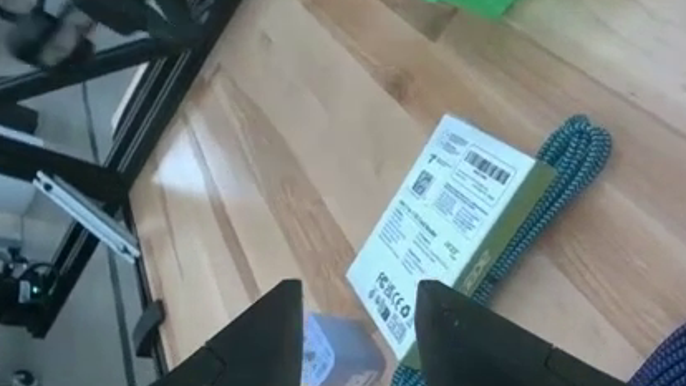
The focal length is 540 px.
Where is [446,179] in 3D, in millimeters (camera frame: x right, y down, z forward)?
(54, -7, 288)

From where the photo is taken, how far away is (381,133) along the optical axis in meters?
0.370

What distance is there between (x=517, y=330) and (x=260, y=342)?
3.9 centimetres

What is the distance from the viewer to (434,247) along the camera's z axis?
0.277 m

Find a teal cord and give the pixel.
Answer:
(557, 189)

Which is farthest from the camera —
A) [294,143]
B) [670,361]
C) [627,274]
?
[294,143]

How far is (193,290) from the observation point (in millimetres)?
491

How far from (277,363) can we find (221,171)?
45.9cm

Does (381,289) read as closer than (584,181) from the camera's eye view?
No

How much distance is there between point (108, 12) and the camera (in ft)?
1.135

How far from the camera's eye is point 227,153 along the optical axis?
51.5 cm

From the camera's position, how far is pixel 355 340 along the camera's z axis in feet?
1.017

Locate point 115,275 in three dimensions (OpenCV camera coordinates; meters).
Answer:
(-0.278, 0.101, 0.635)

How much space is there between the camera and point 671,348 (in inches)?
8.33

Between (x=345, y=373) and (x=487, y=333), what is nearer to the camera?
(x=487, y=333)

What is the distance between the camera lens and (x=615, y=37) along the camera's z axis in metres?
0.272

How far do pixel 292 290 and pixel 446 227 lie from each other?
0.186m

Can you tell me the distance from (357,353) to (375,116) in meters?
0.164
